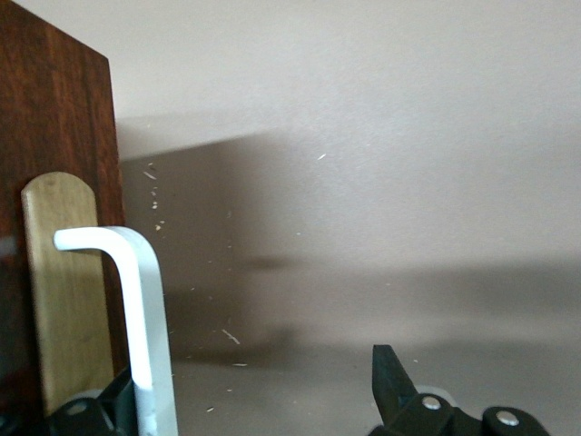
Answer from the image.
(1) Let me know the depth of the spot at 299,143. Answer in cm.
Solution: 24.7 cm
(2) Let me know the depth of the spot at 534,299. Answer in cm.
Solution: 21.1 cm
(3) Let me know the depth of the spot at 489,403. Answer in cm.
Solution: 22.1 cm
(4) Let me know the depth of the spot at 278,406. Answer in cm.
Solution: 26.2 cm
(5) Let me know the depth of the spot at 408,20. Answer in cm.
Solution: 22.3 cm
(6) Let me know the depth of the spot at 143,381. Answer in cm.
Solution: 11.5 cm
